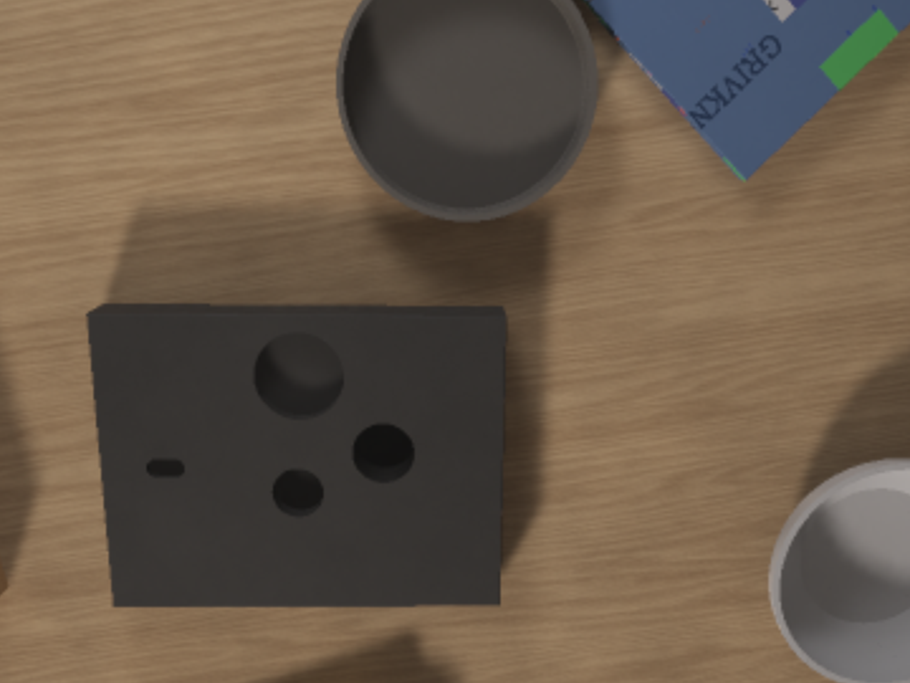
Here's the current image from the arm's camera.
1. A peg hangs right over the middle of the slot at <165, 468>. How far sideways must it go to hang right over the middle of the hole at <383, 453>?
89 millimetres
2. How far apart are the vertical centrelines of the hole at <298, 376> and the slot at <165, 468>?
68 millimetres
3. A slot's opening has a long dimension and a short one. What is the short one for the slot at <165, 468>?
8 millimetres
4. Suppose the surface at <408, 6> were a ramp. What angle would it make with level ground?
0°
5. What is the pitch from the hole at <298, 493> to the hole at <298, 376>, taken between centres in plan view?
49 millimetres
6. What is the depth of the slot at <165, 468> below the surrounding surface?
4 millimetres
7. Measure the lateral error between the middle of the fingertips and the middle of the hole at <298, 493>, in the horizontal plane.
67 millimetres
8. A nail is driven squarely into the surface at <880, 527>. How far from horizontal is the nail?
90°
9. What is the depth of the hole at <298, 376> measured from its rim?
7 millimetres
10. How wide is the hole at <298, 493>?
21 millimetres
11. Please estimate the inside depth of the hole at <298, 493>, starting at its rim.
9 millimetres
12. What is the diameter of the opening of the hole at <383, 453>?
26 millimetres
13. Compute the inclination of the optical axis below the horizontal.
78°
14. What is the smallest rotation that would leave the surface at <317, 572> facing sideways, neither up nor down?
90°
